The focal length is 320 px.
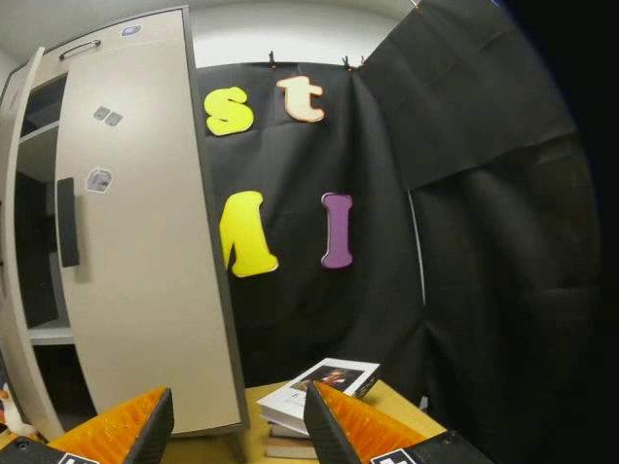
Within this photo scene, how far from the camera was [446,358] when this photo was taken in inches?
46.98

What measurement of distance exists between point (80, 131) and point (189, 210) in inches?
9.51

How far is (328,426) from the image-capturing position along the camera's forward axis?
99mm

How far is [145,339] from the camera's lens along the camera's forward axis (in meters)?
0.361

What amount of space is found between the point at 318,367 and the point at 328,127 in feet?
3.322

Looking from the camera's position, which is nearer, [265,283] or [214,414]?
[214,414]

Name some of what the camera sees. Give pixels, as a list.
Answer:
- shelf (52, 332)
- penguin toy (5, 402)

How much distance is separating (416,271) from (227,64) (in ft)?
4.302

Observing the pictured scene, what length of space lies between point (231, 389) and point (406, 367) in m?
1.149

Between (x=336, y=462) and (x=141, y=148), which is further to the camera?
(x=141, y=148)

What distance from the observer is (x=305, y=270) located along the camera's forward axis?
1.057 meters

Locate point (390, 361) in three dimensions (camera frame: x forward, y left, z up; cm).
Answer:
(125.5, -40.4, -63.6)

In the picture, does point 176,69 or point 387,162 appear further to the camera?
point 387,162

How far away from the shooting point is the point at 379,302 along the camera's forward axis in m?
1.244

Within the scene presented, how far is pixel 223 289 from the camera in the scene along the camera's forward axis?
0.412 meters

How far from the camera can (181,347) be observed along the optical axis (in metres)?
0.379

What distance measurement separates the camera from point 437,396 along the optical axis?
47.29 inches

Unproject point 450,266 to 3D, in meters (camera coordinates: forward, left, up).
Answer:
(1.202, -0.607, -0.137)
